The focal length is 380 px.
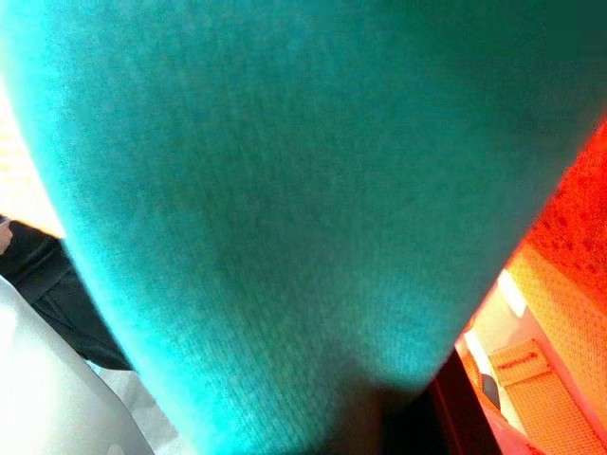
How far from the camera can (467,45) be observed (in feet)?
0.149

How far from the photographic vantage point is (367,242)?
5.3 cm

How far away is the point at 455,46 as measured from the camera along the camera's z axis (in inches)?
1.79

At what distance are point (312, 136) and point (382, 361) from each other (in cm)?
3.7

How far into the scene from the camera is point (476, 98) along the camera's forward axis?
1.88 inches

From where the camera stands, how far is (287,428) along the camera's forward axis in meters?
0.057

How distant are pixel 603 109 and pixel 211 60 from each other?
5.1 cm

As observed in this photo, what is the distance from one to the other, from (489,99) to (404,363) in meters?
0.042

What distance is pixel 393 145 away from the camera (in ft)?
0.161

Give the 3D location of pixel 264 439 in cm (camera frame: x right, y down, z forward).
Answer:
(-0.5, 3.3, 5.7)

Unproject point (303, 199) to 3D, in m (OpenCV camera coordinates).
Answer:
(0.001, -0.004, 0.050)

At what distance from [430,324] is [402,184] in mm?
24

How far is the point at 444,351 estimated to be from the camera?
6.1 cm

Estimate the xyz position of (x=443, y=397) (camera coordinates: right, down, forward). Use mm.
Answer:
(24, 29, 62)

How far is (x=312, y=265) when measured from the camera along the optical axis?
53 mm

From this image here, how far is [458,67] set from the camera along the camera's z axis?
0.151ft

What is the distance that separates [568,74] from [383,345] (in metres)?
0.045
